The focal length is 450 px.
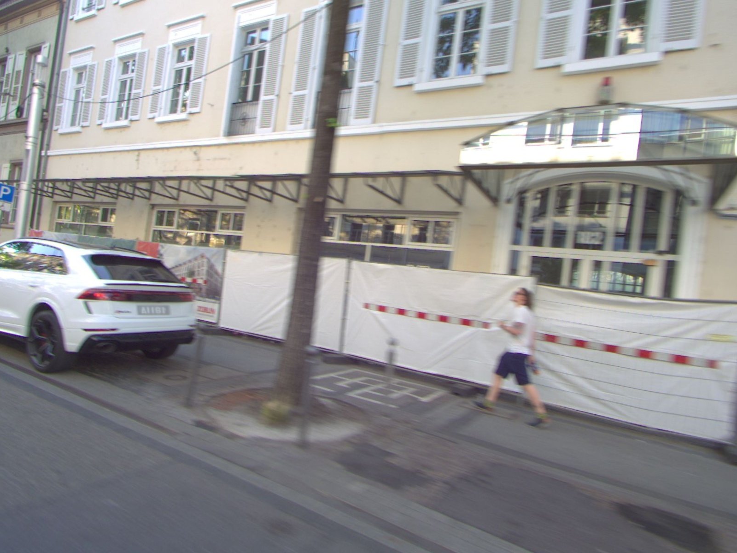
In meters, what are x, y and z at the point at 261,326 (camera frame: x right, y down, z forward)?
(-2.38, 1.06, 9.99)

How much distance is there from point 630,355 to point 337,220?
6251 millimetres

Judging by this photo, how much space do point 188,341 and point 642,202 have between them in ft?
24.8

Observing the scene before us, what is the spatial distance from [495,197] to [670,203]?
267cm

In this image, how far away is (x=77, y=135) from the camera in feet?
51.6

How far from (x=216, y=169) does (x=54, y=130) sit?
8990mm

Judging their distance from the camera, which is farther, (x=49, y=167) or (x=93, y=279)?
(x=49, y=167)

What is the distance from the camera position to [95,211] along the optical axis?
17.5 meters

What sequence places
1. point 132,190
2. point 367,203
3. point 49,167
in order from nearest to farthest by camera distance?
point 367,203, point 132,190, point 49,167

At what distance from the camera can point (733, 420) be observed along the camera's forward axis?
616 cm

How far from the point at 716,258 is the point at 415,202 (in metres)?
4.94

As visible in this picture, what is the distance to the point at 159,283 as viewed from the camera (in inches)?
249

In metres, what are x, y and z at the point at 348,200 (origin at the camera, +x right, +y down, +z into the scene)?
(-0.44, -1.61, 10.04)

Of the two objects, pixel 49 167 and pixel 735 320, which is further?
pixel 49 167

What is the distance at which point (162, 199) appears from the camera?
1313 centimetres

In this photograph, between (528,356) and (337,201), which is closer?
(528,356)

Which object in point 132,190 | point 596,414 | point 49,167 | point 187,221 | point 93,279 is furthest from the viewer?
point 187,221

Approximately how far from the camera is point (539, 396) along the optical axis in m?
6.27

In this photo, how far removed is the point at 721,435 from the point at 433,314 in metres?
4.17

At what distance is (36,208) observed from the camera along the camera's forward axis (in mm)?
16608

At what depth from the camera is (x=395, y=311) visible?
328 inches

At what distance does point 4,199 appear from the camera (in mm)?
11350

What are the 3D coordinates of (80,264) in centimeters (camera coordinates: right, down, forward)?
(-384, -16, 590)
